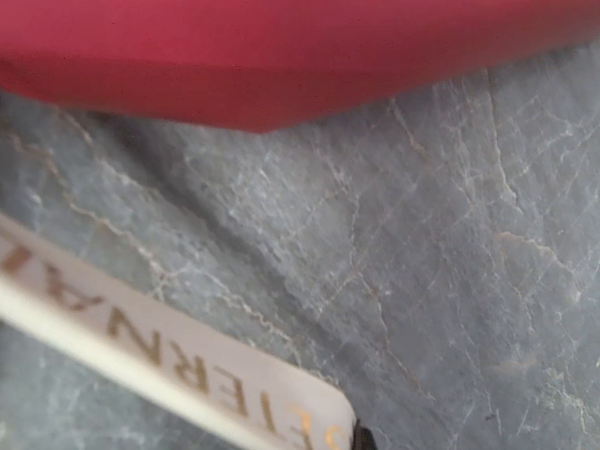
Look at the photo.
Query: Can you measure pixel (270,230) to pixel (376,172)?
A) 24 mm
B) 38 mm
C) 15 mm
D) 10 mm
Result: B)
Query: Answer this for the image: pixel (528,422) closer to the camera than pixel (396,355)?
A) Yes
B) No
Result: B)
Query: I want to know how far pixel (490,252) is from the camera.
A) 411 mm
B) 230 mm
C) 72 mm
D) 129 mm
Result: D)
